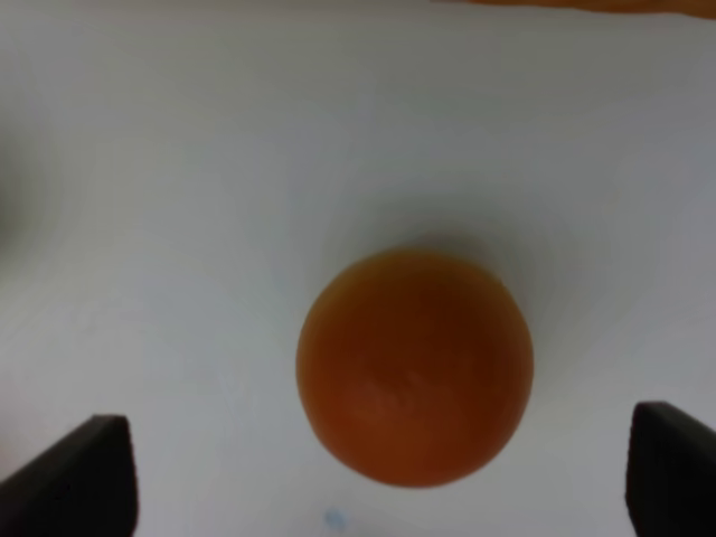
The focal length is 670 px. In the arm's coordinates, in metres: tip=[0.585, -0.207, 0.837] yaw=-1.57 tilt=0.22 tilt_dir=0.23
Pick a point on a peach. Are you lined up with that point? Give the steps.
Peach: at (413, 363)
Going straight down, the gripper lands at: (385, 348)
Gap right in the image ≈ 0.008 m
Gap up in the image ≈ -0.003 m
Image right, in the arm's axes = (cos(yaw), sin(yaw)) = (cos(-1.57), sin(-1.57)) = (0.001, -1.000)
Image up, in the arm's axes = (-sin(yaw), cos(yaw)) = (1.000, 0.001)
Move = gap right × image right + gap up × image up = 0.008 × (0.001, -1.000) + (-0.003) × (1.000, 0.001) = (-0.003, -0.008) m
Goal = tip + move = (0.585, -0.207) + (-0.003, -0.008) = (0.582, -0.215) m
Length of the move = √((-0.003)² + (-0.008)²) = 0.009 m
Lined up (within 0.02 m)? 0.009 < 0.02, so yes
